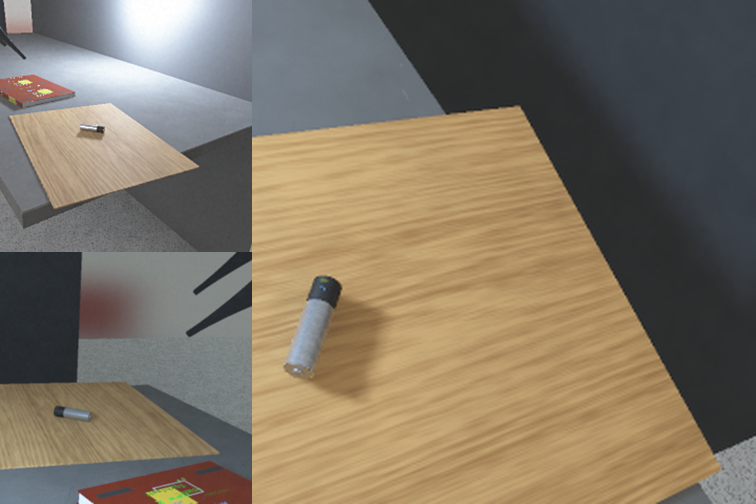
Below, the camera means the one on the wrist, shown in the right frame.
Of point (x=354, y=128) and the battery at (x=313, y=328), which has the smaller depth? the battery at (x=313, y=328)
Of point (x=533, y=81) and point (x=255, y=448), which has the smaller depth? point (x=255, y=448)
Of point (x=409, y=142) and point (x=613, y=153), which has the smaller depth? point (x=409, y=142)
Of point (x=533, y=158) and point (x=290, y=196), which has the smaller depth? point (x=290, y=196)
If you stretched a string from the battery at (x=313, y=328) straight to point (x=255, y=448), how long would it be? approx. 6.0cm
